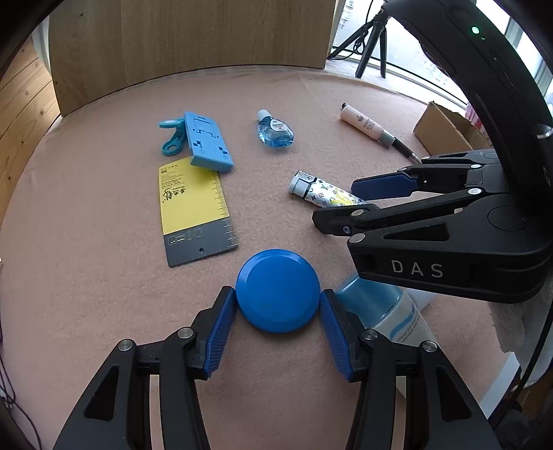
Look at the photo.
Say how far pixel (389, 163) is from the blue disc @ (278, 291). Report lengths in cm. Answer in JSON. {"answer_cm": 19.0}
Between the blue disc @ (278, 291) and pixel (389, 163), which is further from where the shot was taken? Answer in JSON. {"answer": "pixel (389, 163)"}
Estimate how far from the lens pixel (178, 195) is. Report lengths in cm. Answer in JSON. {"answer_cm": 14.8}
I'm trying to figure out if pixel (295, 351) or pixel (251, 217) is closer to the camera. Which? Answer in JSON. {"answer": "pixel (295, 351)"}
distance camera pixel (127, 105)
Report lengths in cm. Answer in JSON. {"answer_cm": 20.8}
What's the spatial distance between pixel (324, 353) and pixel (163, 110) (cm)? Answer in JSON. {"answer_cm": 29.6}
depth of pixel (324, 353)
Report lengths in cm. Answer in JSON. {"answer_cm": 11.6}
